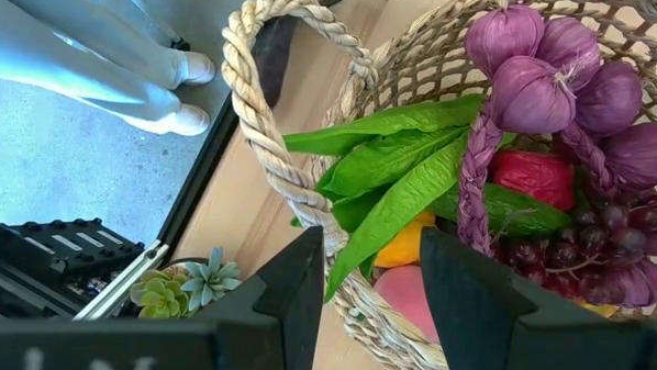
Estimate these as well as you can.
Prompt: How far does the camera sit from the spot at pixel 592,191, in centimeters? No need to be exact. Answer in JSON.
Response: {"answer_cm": 30}

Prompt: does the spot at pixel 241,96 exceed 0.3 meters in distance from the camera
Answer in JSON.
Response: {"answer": false}

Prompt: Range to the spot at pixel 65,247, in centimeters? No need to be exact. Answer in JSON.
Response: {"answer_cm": 50}

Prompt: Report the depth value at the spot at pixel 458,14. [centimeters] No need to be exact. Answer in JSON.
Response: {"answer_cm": 24}

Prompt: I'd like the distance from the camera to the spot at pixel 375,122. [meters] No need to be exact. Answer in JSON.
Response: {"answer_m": 0.23}

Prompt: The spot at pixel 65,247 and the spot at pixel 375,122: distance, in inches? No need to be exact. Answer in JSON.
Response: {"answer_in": 20}

